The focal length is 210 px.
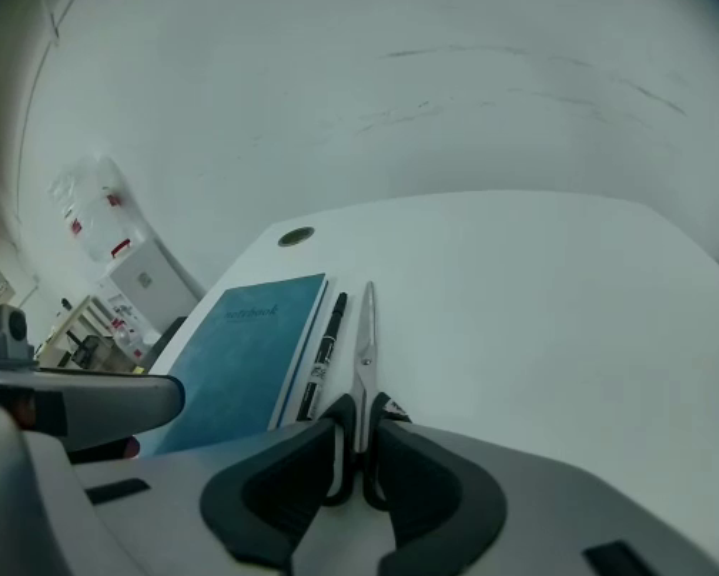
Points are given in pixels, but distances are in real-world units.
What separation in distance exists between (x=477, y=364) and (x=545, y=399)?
0.049 metres

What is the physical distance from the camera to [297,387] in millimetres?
139

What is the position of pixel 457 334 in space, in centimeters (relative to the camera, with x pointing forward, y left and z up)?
(15.0, -7.3, -3.3)

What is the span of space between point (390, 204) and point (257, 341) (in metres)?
0.334

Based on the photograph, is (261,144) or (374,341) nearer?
(374,341)

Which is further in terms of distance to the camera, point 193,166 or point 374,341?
point 193,166

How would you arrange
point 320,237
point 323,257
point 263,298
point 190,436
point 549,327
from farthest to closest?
point 320,237 → point 323,257 → point 263,298 → point 549,327 → point 190,436

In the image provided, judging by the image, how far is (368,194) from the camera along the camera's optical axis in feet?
1.940

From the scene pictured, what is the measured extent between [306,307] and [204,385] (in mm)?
111

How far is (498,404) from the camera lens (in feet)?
0.340

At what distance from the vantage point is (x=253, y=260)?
0.340 meters

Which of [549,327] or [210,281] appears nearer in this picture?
[549,327]

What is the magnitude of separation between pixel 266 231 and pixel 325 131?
0.316 m

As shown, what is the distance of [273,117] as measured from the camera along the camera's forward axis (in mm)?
489

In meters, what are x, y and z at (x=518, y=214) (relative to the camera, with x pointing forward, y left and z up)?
(0.276, -0.234, 0.113)

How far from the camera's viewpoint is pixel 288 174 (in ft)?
1.917

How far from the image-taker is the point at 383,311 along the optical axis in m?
0.184

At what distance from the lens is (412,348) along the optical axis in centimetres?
14.8

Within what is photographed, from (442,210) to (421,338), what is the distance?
0.252m

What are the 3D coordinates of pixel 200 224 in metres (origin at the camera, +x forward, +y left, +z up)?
(0.722, 0.618, 0.264)

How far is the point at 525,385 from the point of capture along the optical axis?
0.107 metres

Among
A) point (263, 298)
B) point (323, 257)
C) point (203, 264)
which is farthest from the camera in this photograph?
point (203, 264)

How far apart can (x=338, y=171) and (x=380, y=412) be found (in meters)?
0.602
